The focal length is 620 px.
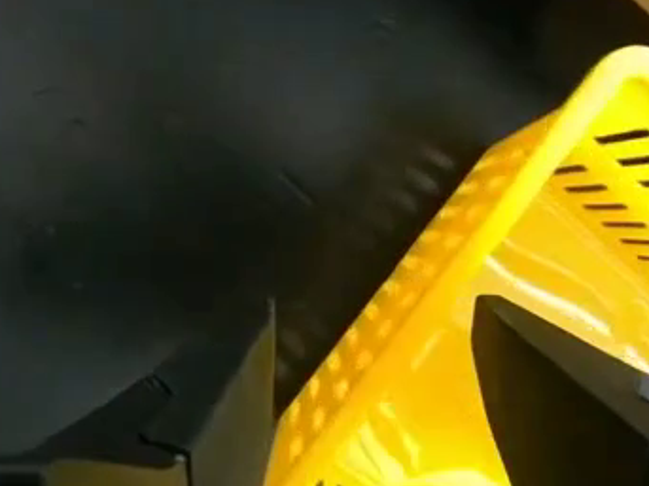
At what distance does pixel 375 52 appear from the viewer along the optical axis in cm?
14.7

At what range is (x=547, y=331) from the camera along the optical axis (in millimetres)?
91

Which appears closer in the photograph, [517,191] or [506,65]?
[517,191]

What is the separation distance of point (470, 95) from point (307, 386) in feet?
0.27

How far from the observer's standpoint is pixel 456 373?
159 mm

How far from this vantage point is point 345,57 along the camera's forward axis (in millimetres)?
146

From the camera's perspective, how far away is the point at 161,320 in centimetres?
14.8

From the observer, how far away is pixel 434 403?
0.522 ft

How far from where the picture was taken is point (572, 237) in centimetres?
15.6

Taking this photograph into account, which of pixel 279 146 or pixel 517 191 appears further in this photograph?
pixel 279 146

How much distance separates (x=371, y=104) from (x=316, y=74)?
0.049ft

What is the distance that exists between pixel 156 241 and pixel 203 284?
0.01 meters

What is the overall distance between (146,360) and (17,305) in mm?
32

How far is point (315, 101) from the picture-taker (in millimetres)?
146

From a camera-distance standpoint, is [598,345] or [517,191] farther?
[598,345]

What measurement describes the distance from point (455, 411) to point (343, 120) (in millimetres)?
80

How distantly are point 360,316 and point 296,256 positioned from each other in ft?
0.07

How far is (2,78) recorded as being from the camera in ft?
0.44

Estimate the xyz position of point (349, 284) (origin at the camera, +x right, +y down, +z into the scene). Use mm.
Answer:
(6, 10, 153)

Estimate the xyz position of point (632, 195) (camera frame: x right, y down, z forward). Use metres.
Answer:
(0.067, -0.010, 0.133)

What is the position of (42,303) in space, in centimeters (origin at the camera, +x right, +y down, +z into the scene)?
(-6.5, 1.4, 14.3)
